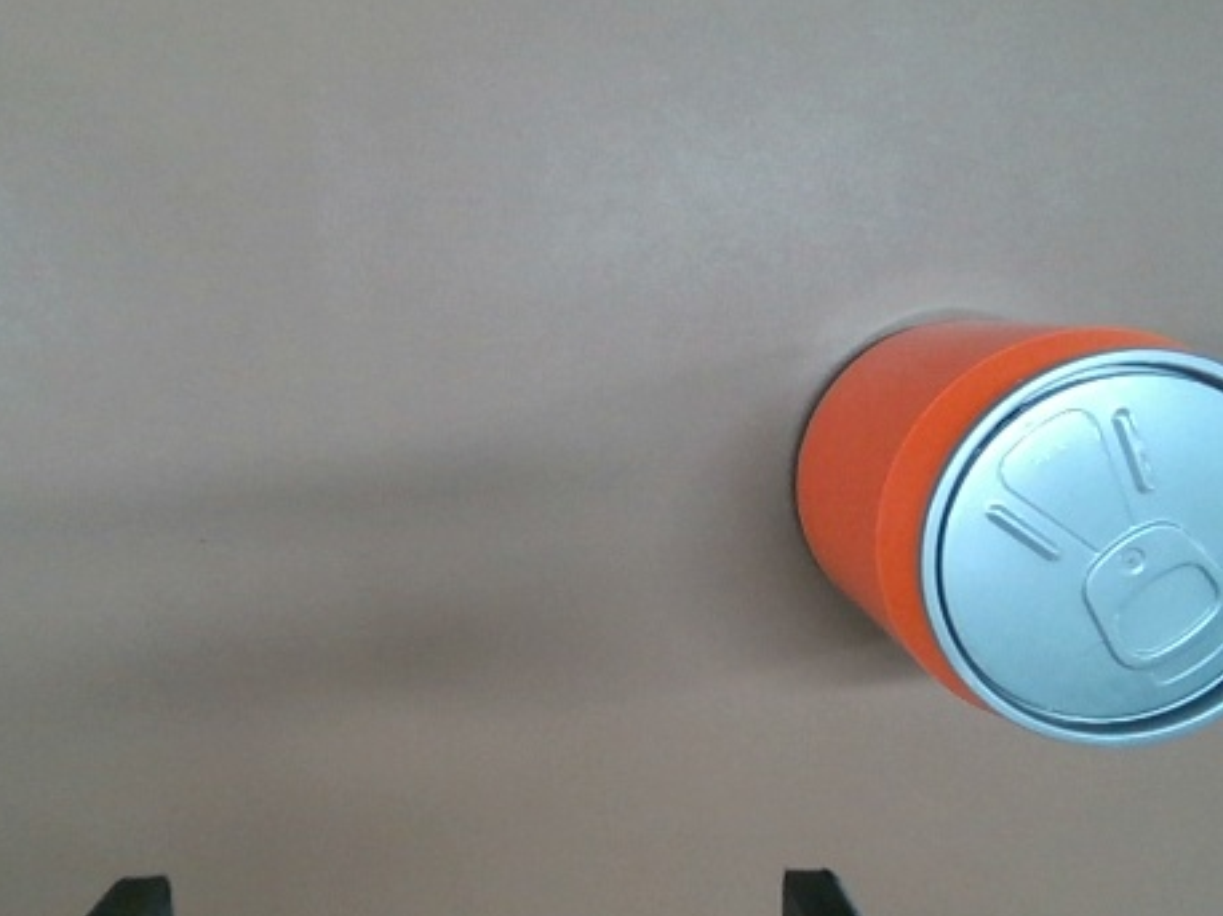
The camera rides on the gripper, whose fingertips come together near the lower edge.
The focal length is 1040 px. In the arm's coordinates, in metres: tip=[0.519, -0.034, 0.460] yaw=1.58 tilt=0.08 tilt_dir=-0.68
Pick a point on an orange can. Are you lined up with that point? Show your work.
Orange can: at (1080, 519)
Spot straight below the gripper: (563, 472)
Offset right in the picture ~ 0.213 m
Offset up in the picture ~ 0.008 m, after correcting for the viewing angle (in raw pixels, the point is below the landing spot)
Picture right, in the arm's axes = (cos(yaw), sin(yaw)) = (cos(1.58), sin(1.58)) = (-0.009, 1.000)
Picture up, in the arm's axes = (-sin(yaw), cos(yaw)) = (-1.000, -0.009)
Move = offset right * picture right + offset up * picture up = 0.213 * (-0.009, 1.000) + 0.008 * (-1.000, -0.009) = (-0.010, 0.213) m
New position = tip + move = (0.519, -0.034) + (-0.010, 0.213) = (0.509, 0.179) m
Distance to move = sqrt((-0.010)**2 + 0.213**2) = 0.213 m
Lined up (within 0.02 m)? 0.213 >= 0.02, so no
